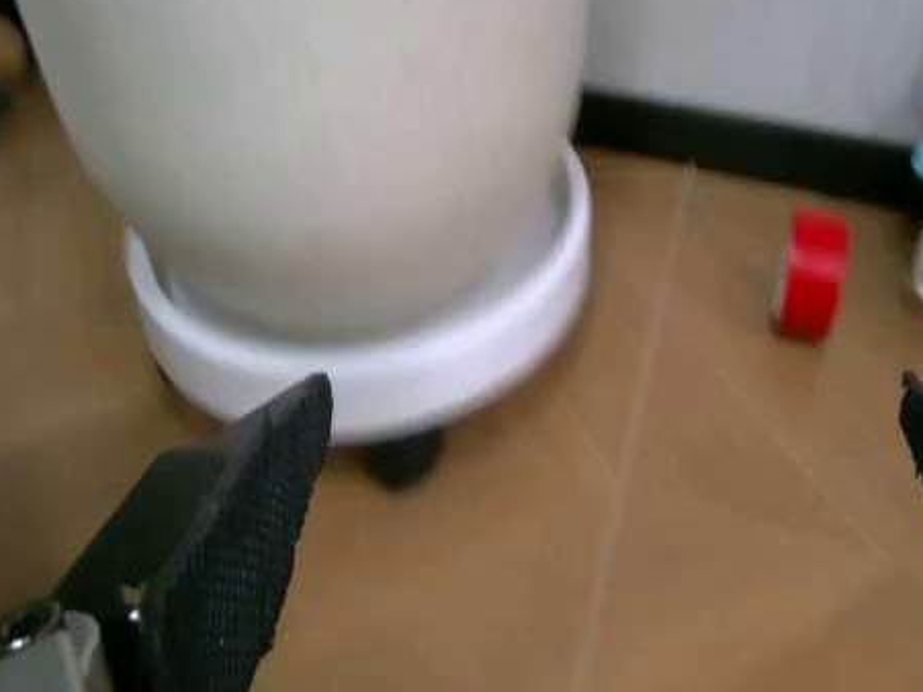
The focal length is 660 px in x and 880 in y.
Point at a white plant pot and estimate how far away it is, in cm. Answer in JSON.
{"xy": [305, 113], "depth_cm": 36.5}
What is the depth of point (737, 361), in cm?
66.6
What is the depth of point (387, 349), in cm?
46.8
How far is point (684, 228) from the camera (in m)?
0.81
